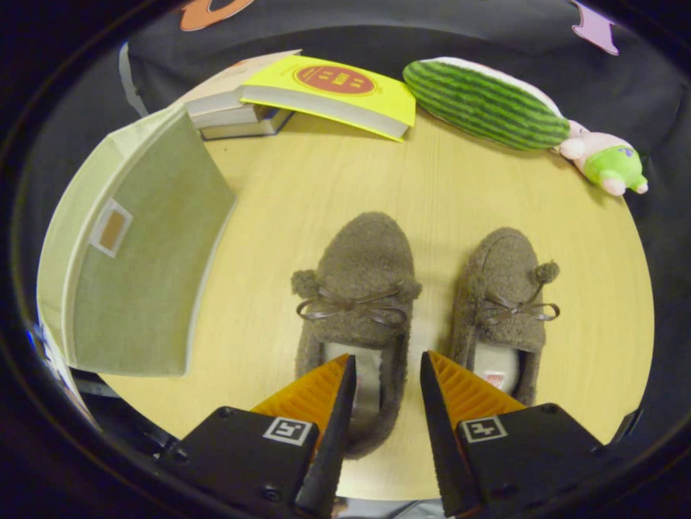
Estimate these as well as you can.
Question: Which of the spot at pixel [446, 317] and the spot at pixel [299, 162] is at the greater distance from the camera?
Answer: I think the spot at pixel [299, 162].

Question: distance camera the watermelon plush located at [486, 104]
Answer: Looks like 0.265 m.

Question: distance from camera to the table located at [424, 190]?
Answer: It's roughly 0.300 m from the lens.

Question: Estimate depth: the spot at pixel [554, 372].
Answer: About 0.177 m.

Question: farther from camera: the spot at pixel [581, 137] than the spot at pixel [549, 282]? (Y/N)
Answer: Y.

